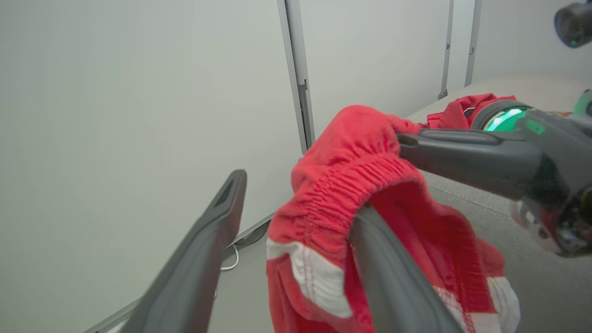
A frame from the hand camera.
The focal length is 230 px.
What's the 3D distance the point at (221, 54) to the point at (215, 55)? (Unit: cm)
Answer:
1.7
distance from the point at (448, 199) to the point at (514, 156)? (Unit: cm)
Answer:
34.9
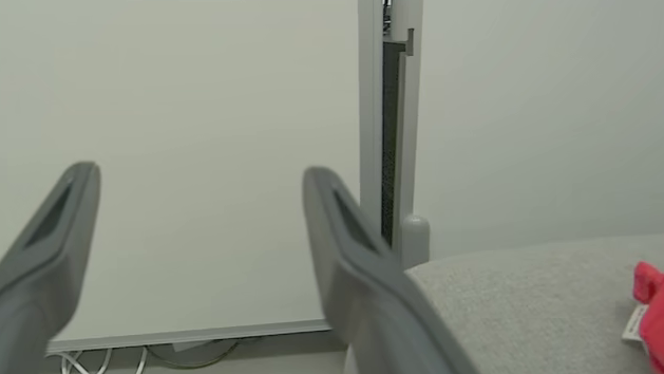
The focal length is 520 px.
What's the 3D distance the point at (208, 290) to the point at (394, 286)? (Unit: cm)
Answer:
71.8
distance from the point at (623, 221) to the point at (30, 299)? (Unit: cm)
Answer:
90.6
